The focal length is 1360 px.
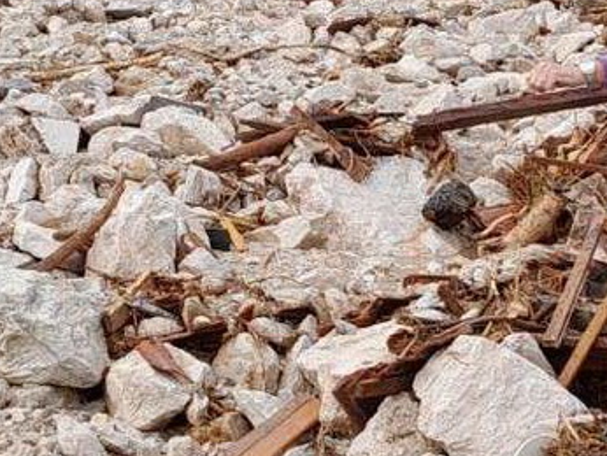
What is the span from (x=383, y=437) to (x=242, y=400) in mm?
811

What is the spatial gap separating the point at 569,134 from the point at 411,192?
3.31ft

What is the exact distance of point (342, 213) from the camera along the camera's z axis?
24.9 ft

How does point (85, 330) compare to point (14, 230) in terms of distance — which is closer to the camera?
point (85, 330)

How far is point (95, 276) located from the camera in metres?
6.81

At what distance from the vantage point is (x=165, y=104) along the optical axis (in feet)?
31.9

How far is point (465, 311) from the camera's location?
5.45 m

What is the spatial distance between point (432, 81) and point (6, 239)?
388 cm

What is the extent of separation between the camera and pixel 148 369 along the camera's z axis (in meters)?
5.64

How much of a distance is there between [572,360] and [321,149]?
142 inches

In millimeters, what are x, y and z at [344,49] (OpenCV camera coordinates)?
(359, -1550, 11808)

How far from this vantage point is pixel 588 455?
14.2 feet

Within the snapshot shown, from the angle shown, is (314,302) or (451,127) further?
(451,127)

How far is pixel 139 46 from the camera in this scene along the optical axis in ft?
41.3

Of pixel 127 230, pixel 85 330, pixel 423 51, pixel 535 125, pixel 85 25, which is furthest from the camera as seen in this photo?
pixel 85 25

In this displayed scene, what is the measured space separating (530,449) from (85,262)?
3.23 m

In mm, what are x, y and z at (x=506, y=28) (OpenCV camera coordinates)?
(1793, -1763, 11938)

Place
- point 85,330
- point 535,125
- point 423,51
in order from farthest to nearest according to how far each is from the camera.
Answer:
point 423,51 → point 535,125 → point 85,330

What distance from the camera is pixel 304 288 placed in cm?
657

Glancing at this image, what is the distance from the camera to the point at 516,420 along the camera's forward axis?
458cm

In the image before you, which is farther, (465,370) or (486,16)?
(486,16)

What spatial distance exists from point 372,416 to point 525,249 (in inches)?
58.5

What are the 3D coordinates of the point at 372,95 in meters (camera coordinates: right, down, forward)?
(0.49, -0.94, 9.62)
